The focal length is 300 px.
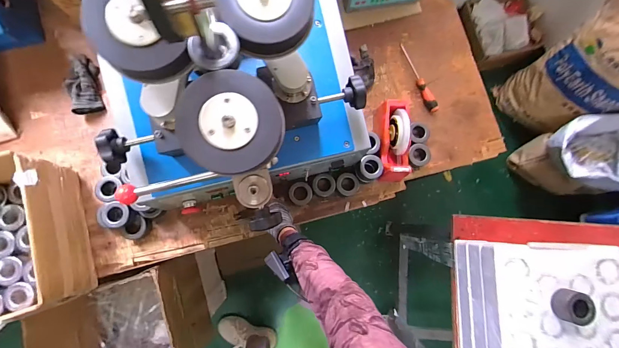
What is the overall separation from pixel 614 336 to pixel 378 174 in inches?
22.06

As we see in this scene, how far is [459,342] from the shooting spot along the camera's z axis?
2.346 ft

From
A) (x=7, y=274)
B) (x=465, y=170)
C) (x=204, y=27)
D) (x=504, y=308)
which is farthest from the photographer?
(x=465, y=170)

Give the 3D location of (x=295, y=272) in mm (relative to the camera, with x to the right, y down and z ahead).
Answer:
(-26, 179, 534)

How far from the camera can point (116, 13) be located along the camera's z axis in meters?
0.37

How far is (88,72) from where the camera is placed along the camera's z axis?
76.0cm

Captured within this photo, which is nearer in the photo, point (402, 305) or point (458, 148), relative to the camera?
point (458, 148)

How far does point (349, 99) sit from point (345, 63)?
11.2cm

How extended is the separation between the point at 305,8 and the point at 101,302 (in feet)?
3.37

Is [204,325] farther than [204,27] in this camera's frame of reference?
Yes

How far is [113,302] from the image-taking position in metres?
0.89

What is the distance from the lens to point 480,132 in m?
0.83

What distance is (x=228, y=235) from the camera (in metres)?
0.76

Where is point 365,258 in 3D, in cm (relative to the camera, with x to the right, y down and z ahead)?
(26.2, 39.3, 138.1)

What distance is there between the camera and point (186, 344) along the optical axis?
791mm

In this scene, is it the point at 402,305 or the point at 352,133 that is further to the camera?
the point at 402,305

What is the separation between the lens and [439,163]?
833 mm

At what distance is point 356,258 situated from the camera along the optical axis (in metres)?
1.38

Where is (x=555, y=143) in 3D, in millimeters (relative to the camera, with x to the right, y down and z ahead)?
(1023, -129, 1230)

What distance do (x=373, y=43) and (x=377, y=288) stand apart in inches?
41.33

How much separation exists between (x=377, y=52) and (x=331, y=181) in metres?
0.41

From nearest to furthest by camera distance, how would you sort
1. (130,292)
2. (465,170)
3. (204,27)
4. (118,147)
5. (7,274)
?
(204,27) < (118,147) < (7,274) < (130,292) < (465,170)

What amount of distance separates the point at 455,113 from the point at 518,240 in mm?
376
